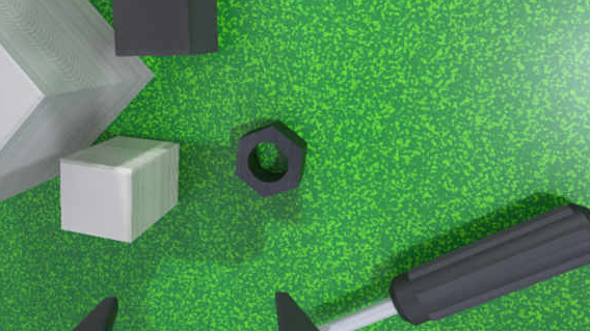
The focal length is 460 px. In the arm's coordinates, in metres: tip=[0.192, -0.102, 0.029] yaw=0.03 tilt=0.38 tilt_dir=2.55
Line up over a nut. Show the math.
Nut: pixel (258, 172)
Spot straight below the gripper: (270, 194)
Error right in the image ≈ -0.007 m
Error up in the image ≈ 0.007 m
Image right, in the arm's axes = (cos(yaw), sin(yaw)) = (cos(0.03), sin(0.03)) = (1.000, 0.030)
Image up, in the arm's axes = (-sin(yaw), cos(yaw)) = (-0.030, 1.000)
Move = error right · image right + error up · image up = -0.007 · (1.000, 0.030) + 0.007 · (-0.030, 1.000) = (-0.007, 0.007) m
Goal = tip + move = (0.192, -0.102) + (-0.007, 0.007) = (0.185, -0.095) m
Length of the move = √((-0.007)² + 0.007²) = 0.010 m
Already lined up (within 0.02 m)? 0.010 < 0.02, so yes
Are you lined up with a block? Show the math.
Block: pixel (118, 187)
Spot straight below the gripper: (270, 194)
Error right in the image ≈ -0.050 m
Error up in the image ≈ 0.008 m
Image right, in the arm's axes = (cos(yaw), sin(yaw)) = (cos(0.03), sin(0.03)) = (1.000, 0.030)
Image up, in the arm's axes = (-sin(yaw), cos(yaw)) = (-0.030, 1.000)
Move = error right · image right + error up · image up = -0.050 · (1.000, 0.030) + 0.008 · (-0.030, 1.000) = (-0.050, 0.007) m
Goal = tip + move = (0.192, -0.102) + (-0.050, 0.007) = (0.142, -0.095) m
Length of the move = √((-0.050)² + 0.007²) = 0.050 m
Lined up (within 0.02 m)? 0.050 ≥ 0.02, so no
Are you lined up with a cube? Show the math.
Cube: pixel (164, 14)
Spot straight below the gripper: (270, 194)
Error right in the image ≈ -0.035 m
Error up in the image ≈ 0.071 m
Image right, in the arm's axes = (cos(yaw), sin(yaw)) = (cos(0.03), sin(0.03)) = (1.000, 0.030)
Image up, in the arm's axes = (-sin(yaw), cos(yaw)) = (-0.030, 1.000)
Move = error right · image right + error up · image up = -0.035 · (1.000, 0.030) + 0.071 · (-0.030, 1.000) = (-0.037, 0.070) m
Goal = tip + move = (0.192, -0.102) + (-0.037, 0.070) = (0.155, -0.032) m
Length of the move = √((-0.037)² + 0.070²) = 0.079 m
Lined up (within 0.02 m)? 0.079 ≥ 0.02, so no
